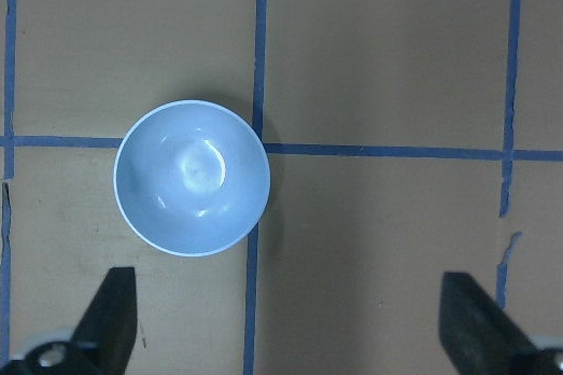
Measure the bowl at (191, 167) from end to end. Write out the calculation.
Actual size ~ 13.9 cm
Opposite edges: (113, 178), (269, 178)
Size in the image = 269 - 113 = 156 px
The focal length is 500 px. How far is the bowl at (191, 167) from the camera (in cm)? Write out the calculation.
Distance from the camera = focal length * actual size / size in the image = 500 * 13.9 / 156 = 44.6 cm
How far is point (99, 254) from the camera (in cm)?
49.7
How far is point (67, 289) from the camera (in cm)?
49.8
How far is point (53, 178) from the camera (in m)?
0.496
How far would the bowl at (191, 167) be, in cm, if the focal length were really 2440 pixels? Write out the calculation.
Distance from the camera = focal length * actual size / size in the image = 2440 * 13.9 / 156 = 217.4 cm
